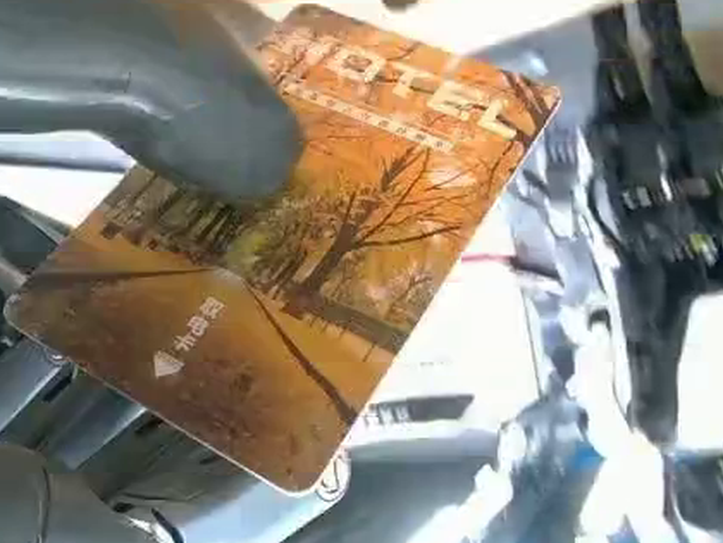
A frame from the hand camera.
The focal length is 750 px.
From the lens, the spot at (624, 318) is about 2.0 m away.
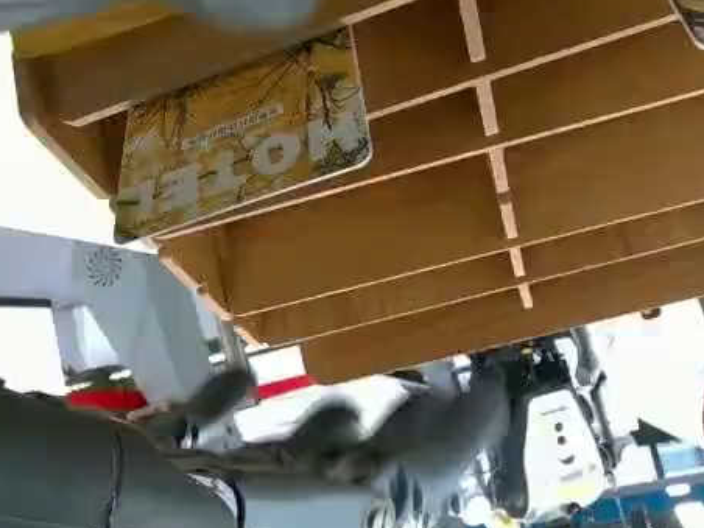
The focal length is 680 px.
From the lens, the spot at (525, 506) is about 2.0 m away.
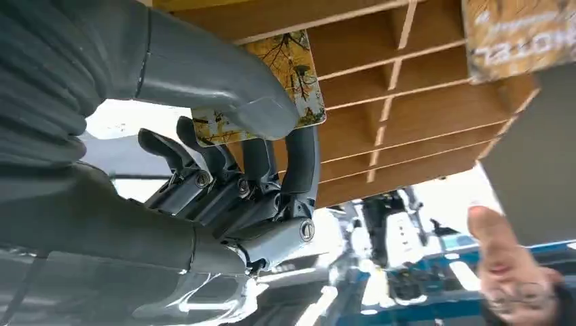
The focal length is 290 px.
From the lens, the spot at (345, 187) is about 0.3 m away.
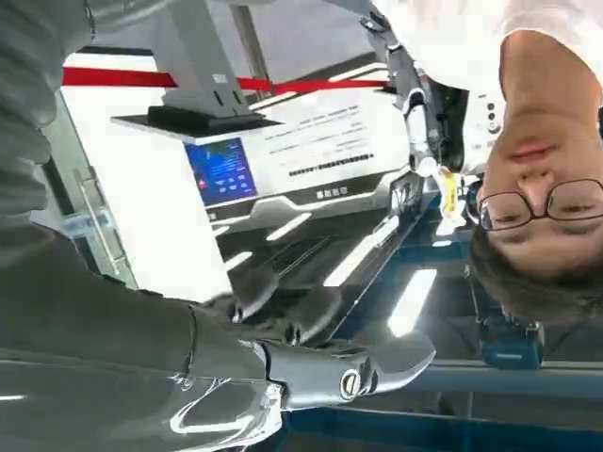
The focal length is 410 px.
From the lens, the spot at (464, 171) is about 1.8 m away.
